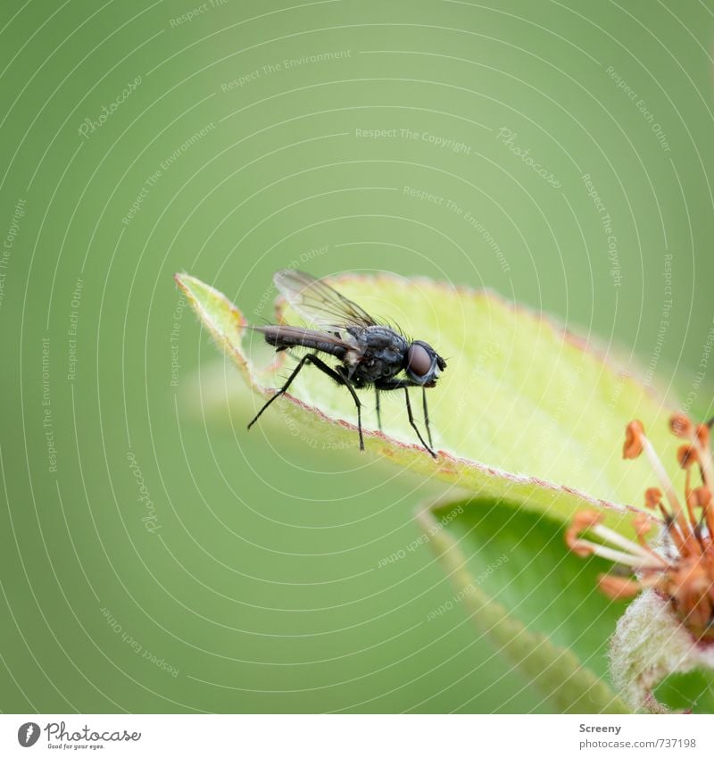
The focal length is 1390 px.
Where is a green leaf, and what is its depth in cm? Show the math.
Pixel: (479, 399)
Opposite edges: (179, 285), (672, 456)
Apparent size = √((672 − 179)² + (456 − 285)²) = 522 px
Real size ≈ 1.7 cm
Depth = focal length × real size ÷ apparent size = 1390 × 1.7 ÷ 522 = 4.5 cm
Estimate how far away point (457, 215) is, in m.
0.061
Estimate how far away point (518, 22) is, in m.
0.063
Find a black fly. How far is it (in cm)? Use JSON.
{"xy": [352, 347], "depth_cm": 4.9}
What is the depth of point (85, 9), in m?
0.058
